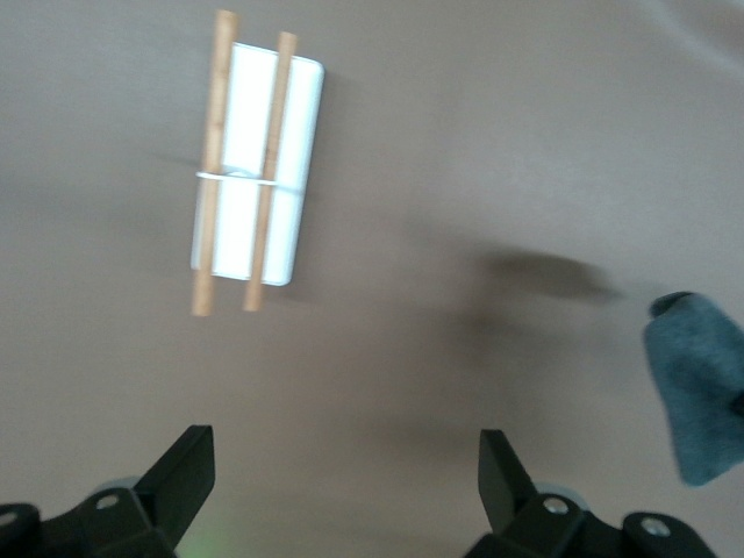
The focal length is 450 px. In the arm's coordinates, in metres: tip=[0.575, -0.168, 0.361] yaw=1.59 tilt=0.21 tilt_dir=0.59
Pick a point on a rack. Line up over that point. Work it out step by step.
Rack: at (298, 140)
Where the gripper would land: (329, 255)
Offset right in the picture ≈ -0.029 m
Offset up in the picture ≈ 0.128 m
Picture right, in the arm's axes = (cos(yaw), sin(yaw)) = (cos(1.59), sin(1.59)) = (-0.019, 1.000)
Picture up, in the arm's axes = (-sin(yaw), cos(yaw)) = (-1.000, -0.019)
Move = offset right * picture right + offset up * picture up = -0.029 * (-0.019, 1.000) + 0.128 * (-1.000, -0.019) = (-0.127, -0.031) m
Target = tip + move = (0.575, -0.168) + (-0.127, -0.031) = (0.448, -0.199) m
Length of the move = sqrt((-0.127)^2 + (-0.031)^2) = 0.131 m
Lined up to begin with (within 0.02 m)? 0.131 >= 0.02, so no
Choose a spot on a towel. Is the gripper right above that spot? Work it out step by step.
Towel: at (698, 395)
Where the gripper would land: (329, 255)
Offset right in the picture ≈ 0.292 m
Offset up in the picture ≈ -0.086 m
Picture right, in the arm's axes = (cos(yaw), sin(yaw)) = (cos(1.59), sin(1.59)) = (-0.019, 1.000)
Picture up, in the arm's axes = (-sin(yaw), cos(yaw)) = (-1.000, -0.019)
Move = offset right * picture right + offset up * picture up = 0.292 * (-0.019, 1.000) + (-0.086) * (-1.000, -0.019) = (0.080, 0.294) m
Target = tip + move = (0.575, -0.168) + (0.080, 0.294) = (0.655, 0.126) m
Length of the move = sqrt(0.080^2 + 0.294^2) = 0.305 m
Lined up (within 0.02 m)? 0.305 >= 0.02, so no
